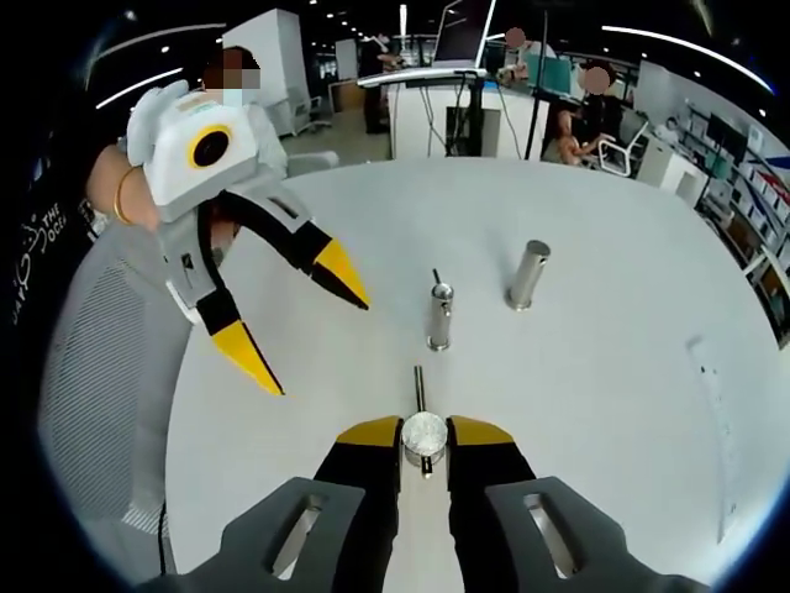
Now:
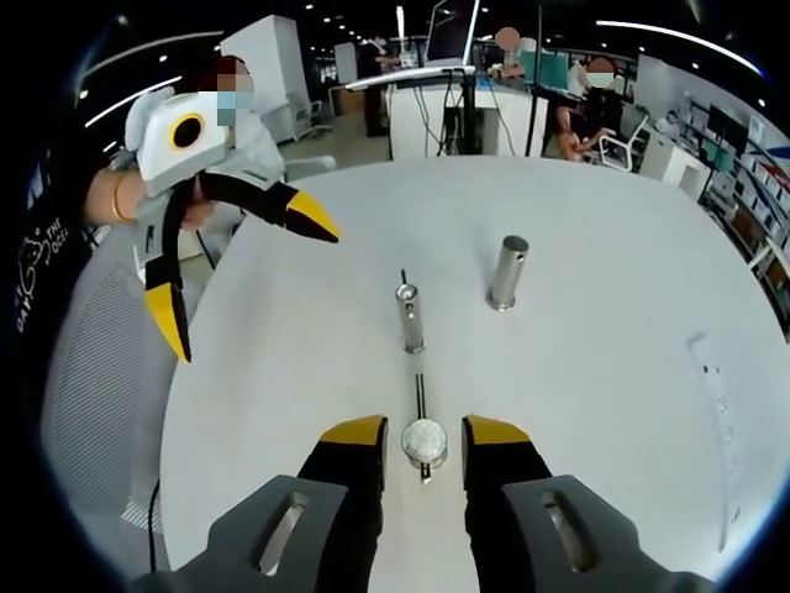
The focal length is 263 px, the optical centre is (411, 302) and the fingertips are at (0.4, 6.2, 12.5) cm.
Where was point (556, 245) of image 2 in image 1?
[567, 248]
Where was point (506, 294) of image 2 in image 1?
[525, 295]
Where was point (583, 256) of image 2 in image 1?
[592, 260]
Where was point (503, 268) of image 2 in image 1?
[524, 270]
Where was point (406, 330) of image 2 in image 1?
[433, 328]
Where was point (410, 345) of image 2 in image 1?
[435, 342]
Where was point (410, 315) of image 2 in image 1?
[447, 314]
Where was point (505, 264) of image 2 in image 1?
[526, 267]
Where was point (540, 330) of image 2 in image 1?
[554, 330]
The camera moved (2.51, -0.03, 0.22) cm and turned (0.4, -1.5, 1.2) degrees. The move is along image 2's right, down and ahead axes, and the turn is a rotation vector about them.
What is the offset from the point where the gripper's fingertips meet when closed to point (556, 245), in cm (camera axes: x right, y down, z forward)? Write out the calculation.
Same point in image 1: (567, 248)
Lens distortion: too large to triangulate
Depth ≈ 26.9 cm
Right of the camera ≈ 16.9 cm
Down from the camera ≈ -6.7 cm
From the fingertips = (right, down, depth) - fingertips = (16.9, -6.7, 26.9) - (0.4, 6.2, 12.5) = (16.5, -12.9, 14.4) cm
Between the fingers? no
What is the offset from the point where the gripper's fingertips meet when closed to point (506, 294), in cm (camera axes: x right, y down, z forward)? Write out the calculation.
Same point in image 1: (525, 295)
Lens distortion: too large to triangulate
Depth ≈ 20.6 cm
Right of the camera ≈ 7.8 cm
Down from the camera ≈ -0.6 cm
From the fingertips = (right, down, depth) - fingertips = (7.8, -0.6, 20.6) - (0.4, 6.2, 12.5) = (7.4, -6.8, 8.1) cm
Between the fingers? no
